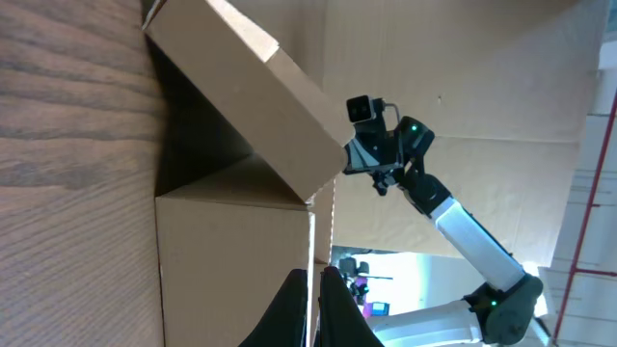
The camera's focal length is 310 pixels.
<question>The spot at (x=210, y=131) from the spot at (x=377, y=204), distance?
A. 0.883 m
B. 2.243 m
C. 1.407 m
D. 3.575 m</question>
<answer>A</answer>
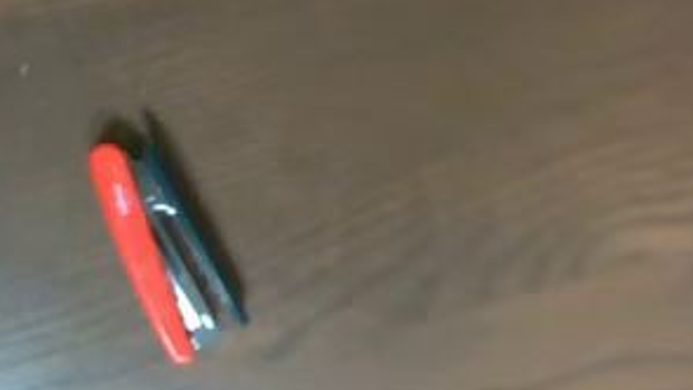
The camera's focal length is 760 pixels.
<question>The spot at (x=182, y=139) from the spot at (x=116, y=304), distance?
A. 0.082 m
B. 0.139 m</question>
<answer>A</answer>
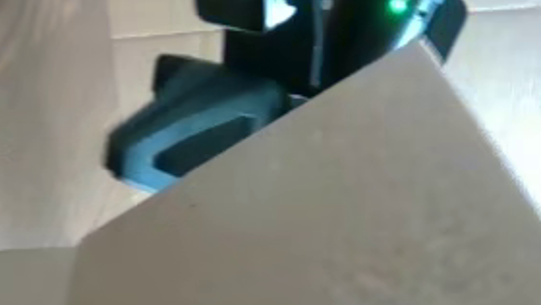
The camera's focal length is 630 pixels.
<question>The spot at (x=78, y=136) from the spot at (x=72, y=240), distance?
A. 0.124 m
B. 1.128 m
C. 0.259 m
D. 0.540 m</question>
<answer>A</answer>
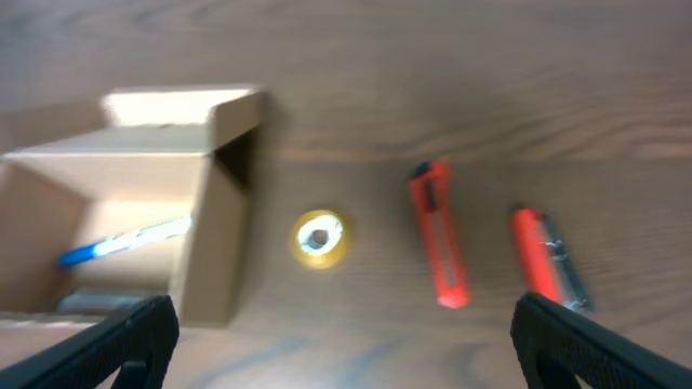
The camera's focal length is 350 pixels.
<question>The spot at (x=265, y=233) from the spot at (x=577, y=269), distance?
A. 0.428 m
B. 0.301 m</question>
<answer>B</answer>
